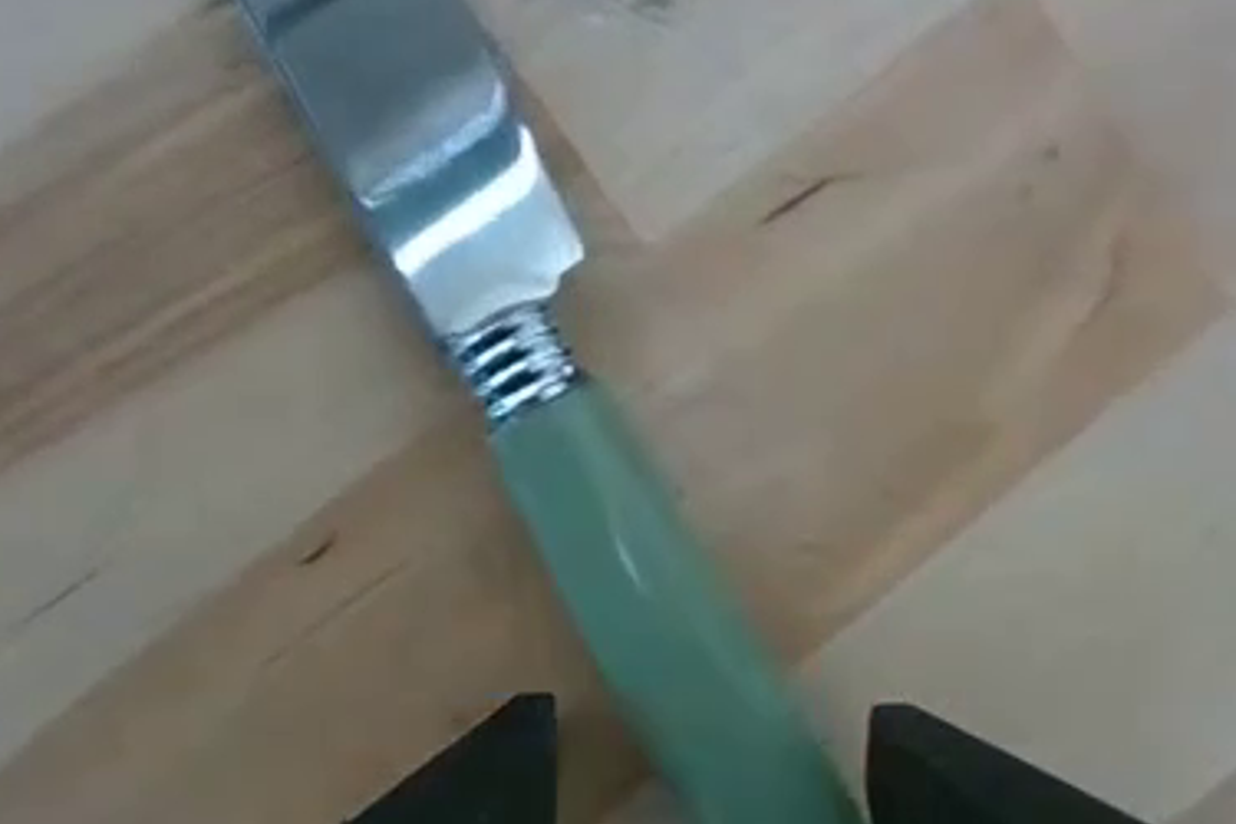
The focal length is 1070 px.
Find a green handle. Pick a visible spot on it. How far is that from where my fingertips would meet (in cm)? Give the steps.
Where the fingertips would meet: at (718, 745), depth ~ 11.0 cm
Green handle: at (687, 664), depth ~ 10.3 cm
Ahead = object depth - fingertip depth = 10.3 - 11.0 = -0.7 cm
Right of the fingertips ~ -0.4 cm
Down from the fingertips ~ -0.9 cm
Distance = sqrt(ahead**2 + right**2 + down**2) = sqrt((-0.7)**2 + (-0.4)**2 + (-0.9)**2) = 1.2 cm
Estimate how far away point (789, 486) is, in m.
0.11
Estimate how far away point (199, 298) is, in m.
0.10
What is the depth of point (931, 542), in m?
0.12
